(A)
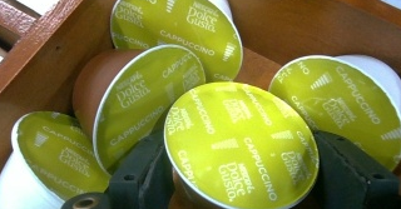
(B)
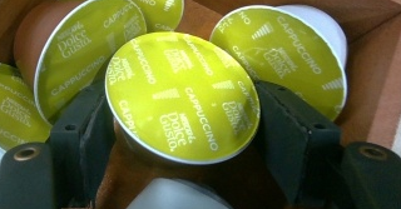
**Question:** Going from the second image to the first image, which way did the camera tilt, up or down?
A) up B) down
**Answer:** A)

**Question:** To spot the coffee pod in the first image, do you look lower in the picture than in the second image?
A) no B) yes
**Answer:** B)

